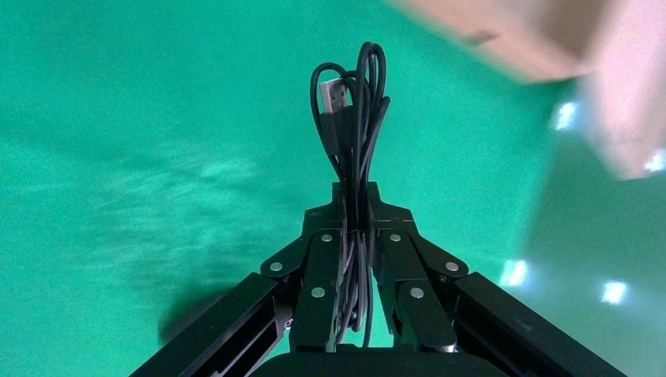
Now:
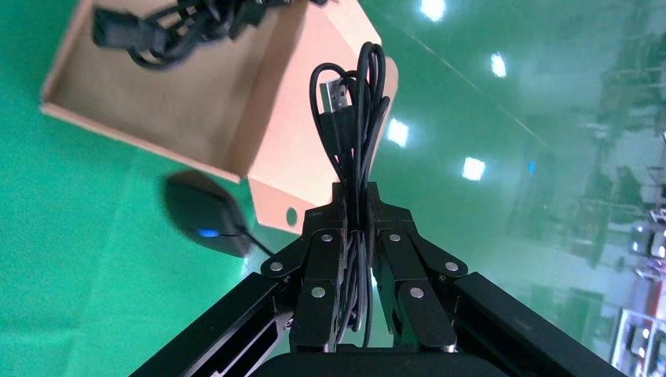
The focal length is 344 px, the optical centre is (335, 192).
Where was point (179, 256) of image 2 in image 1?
[482, 165]
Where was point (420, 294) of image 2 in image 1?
on the gripper
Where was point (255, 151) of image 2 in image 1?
[603, 27]
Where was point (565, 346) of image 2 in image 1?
on the gripper
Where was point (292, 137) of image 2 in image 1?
[638, 16]
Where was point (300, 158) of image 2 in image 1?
[636, 48]
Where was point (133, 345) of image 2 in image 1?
hidden
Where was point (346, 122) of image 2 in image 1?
moved
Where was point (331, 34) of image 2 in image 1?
out of view
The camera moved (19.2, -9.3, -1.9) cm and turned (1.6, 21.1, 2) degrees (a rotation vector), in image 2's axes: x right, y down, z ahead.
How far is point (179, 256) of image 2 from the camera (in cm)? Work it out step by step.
In image 1: (482, 165)
Lens distortion: small
Corrected for the turn = (482, 165) rotated by (-1.6, -21.1, -2) degrees = (346, 174)
Disparity in x = 346 - 179 = 167 px
Pixels from centre = 346 - 335 = 11 px
Depth = (focal length · move right - pixels from centre · move ahead) / disparity = (344 · 19.2 - 11 · (-1.9)) / 167 = (6604.8 - (-20.9)) / 167 = 6625.7 / 167 = 39.7 cm
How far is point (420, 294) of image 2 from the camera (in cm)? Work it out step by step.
In image 1: it moves with the camera, so can't triangulate
Estimated depth ≈ 8.7 cm
